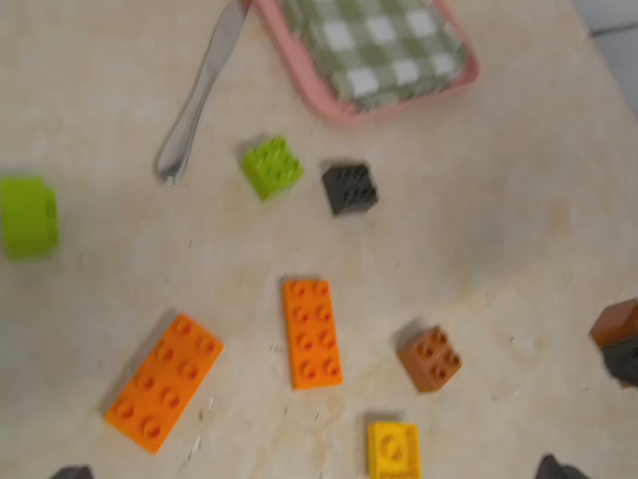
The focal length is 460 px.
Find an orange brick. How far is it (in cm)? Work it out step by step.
Location: (165, 380)
Edges: (140, 365), (189, 398)
Size in pixels = sqrt((189 - 140)^2 + (398 - 365)^2) = 59 px
Physical size: about 3.1 cm
Depth = focal length * physical size / size in pixels = 460 * 3.1 / 59 = 24.2 cm
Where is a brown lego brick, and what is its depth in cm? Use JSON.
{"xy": [429, 358], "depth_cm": 31.4}
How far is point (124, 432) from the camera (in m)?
0.232
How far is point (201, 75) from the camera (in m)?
0.341
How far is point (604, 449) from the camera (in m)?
0.380
